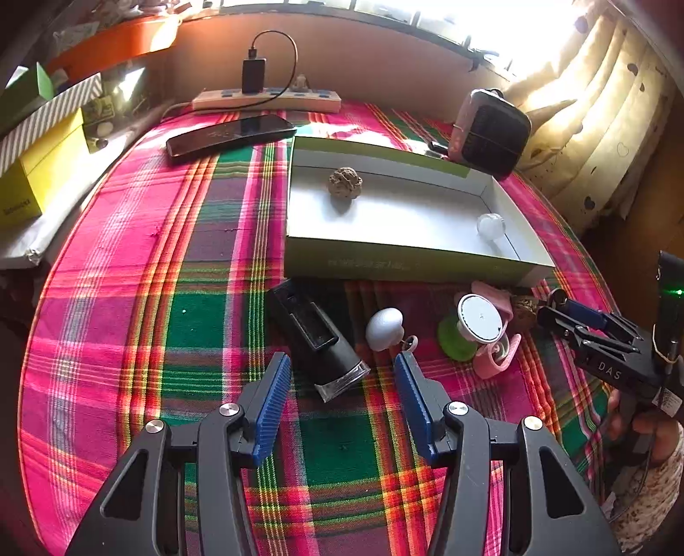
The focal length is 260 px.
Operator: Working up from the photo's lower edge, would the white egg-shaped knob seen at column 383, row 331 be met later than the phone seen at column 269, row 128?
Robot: no
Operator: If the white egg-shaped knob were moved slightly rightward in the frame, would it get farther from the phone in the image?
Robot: yes
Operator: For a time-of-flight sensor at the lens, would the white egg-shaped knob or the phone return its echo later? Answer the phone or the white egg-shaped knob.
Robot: the phone
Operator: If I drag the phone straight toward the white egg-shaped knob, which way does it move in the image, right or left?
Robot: right
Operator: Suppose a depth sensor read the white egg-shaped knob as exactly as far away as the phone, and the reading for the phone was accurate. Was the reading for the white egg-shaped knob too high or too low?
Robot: too high
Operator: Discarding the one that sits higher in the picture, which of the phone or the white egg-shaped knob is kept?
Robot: the white egg-shaped knob
